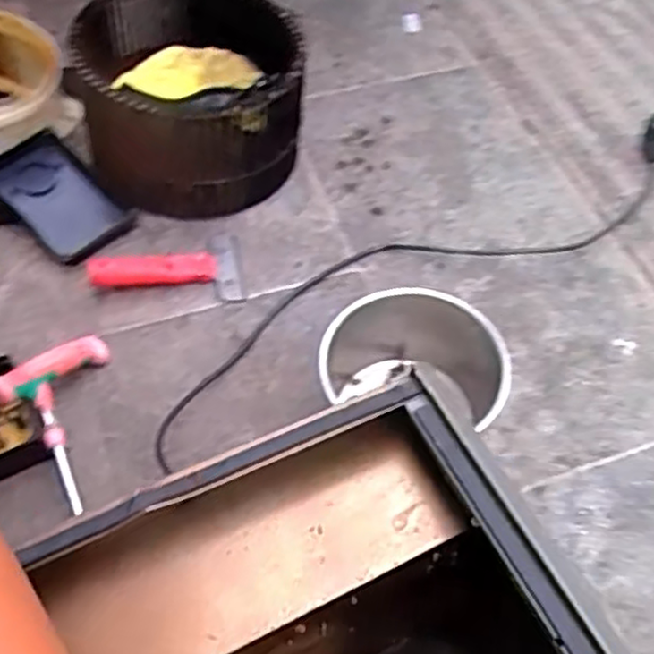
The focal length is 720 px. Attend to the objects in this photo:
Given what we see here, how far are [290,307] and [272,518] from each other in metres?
0.392

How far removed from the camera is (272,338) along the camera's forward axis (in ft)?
2.402

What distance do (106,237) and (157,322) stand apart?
0.128 meters

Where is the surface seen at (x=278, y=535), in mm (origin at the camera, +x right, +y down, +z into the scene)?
(-25, 108, 374)

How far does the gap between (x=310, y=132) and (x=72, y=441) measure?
48.6 centimetres

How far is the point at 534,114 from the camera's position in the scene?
3.076 feet

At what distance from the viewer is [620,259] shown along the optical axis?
2.628 feet

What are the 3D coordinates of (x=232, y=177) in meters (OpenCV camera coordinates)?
(-0.102, -0.161, 0.780)

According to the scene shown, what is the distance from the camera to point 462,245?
799mm

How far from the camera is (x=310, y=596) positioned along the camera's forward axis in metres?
0.352

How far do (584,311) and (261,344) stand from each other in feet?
1.135

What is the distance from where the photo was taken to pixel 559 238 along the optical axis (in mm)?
812

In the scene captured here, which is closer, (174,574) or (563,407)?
(174,574)

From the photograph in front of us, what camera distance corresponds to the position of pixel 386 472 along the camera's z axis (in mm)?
396

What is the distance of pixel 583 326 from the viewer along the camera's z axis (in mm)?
751

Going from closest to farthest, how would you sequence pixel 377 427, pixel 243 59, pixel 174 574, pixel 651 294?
pixel 174 574 < pixel 377 427 < pixel 651 294 < pixel 243 59

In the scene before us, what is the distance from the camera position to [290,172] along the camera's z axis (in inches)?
33.87

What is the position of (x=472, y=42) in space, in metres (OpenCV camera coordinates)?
(0.207, -0.404, 1.013)

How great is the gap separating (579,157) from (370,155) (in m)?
0.259

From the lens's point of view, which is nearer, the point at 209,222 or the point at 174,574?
the point at 174,574

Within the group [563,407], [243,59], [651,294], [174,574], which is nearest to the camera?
[174,574]

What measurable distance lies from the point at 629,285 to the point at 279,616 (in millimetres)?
592
